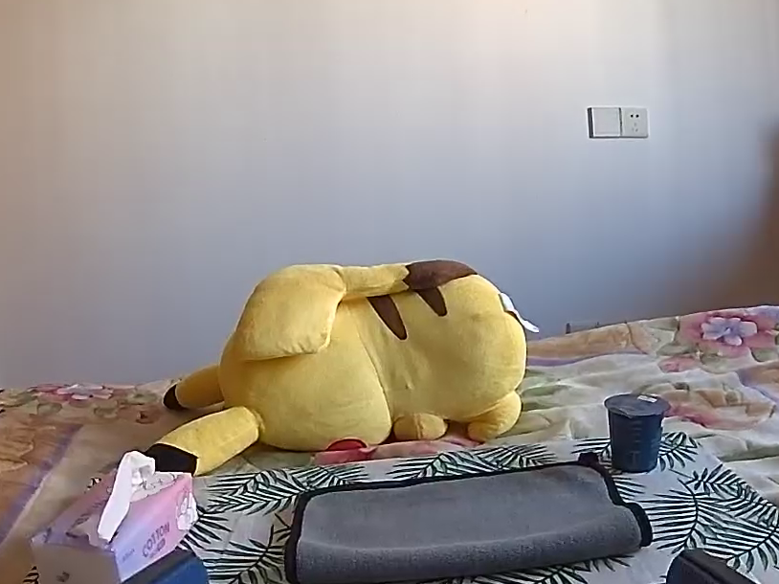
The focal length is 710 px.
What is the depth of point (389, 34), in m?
1.642
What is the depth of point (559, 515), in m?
0.593
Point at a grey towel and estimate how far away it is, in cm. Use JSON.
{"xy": [539, 516], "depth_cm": 59.7}
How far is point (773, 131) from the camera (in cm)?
179.4
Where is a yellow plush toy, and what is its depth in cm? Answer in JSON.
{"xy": [331, 352], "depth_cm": 82.0}
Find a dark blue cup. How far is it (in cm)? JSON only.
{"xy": [634, 416], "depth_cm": 67.6}
